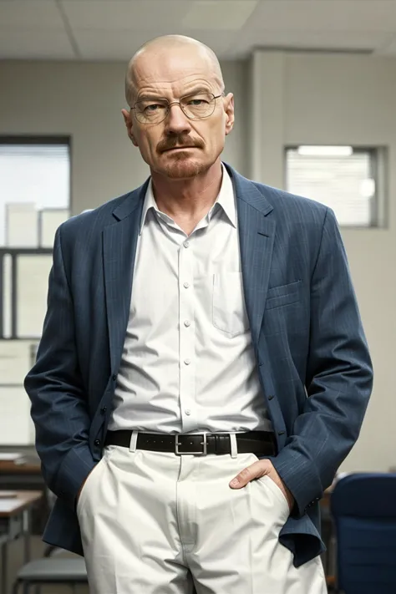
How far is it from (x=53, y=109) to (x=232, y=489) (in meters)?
5.55

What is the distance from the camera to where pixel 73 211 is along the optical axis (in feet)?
22.0

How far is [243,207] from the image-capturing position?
1686 millimetres

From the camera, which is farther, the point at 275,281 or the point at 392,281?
the point at 392,281

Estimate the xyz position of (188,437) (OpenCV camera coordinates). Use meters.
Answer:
(-0.02, 0.23, 1.55)

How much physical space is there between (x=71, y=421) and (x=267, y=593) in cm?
45

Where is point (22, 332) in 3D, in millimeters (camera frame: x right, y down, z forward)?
(-1256, 257, 6738)

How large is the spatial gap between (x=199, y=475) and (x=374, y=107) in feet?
18.3

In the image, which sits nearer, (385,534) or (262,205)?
(262,205)

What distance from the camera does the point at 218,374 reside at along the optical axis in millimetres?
1573

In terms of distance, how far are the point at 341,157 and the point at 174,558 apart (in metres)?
5.56

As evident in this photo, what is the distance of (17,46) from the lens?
643 centimetres

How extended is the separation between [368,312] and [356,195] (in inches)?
33.7

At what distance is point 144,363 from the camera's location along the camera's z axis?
1.60 m

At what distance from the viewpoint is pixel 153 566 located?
4.99 feet

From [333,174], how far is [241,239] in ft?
17.3

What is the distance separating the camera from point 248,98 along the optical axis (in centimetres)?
671

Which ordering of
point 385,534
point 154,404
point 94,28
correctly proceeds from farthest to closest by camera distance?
point 94,28 > point 385,534 > point 154,404

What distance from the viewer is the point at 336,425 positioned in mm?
1588

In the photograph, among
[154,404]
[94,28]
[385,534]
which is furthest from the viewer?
[94,28]

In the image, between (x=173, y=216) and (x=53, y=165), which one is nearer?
(x=173, y=216)

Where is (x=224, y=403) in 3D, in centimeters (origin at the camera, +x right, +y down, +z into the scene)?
(4, 18, 157)

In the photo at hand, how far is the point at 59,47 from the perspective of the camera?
6445 mm
